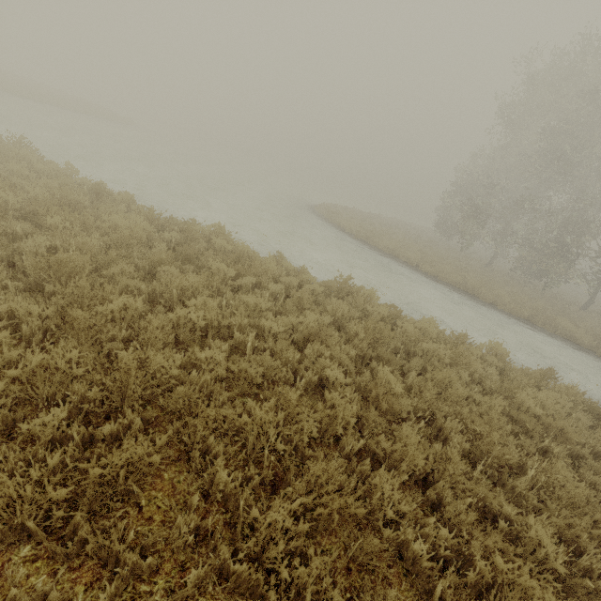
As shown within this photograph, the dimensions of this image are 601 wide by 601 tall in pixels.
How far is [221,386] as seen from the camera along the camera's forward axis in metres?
4.30

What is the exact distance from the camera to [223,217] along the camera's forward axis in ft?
45.5

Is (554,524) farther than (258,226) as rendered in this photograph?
No

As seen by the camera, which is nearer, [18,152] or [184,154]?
[18,152]

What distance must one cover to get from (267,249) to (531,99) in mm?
24750

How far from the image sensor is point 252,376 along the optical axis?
416 centimetres

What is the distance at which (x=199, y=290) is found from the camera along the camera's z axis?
5781mm

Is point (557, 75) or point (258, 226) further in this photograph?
point (557, 75)

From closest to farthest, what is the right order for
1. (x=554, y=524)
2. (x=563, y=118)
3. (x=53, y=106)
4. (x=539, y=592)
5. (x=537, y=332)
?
(x=539, y=592) < (x=554, y=524) < (x=537, y=332) < (x=563, y=118) < (x=53, y=106)

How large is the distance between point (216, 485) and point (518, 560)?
3.06 meters

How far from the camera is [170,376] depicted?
157 inches

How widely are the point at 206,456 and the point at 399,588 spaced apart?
224 centimetres

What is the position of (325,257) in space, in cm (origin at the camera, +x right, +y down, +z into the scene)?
(111, -191, 1346)

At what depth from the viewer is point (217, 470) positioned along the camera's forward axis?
9.62 feet

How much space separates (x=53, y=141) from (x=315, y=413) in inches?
828

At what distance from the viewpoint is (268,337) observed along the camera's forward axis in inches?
226

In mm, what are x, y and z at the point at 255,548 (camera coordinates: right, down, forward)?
(-373, 2078, 2514)

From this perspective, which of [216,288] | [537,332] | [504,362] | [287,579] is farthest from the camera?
[537,332]

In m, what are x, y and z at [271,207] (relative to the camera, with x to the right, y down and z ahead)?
(-1.91, -6.24, 20.06)

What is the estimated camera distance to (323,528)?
2.86 meters

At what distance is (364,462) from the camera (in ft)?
12.3

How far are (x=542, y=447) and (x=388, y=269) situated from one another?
10.6m

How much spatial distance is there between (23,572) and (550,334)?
59.6 ft
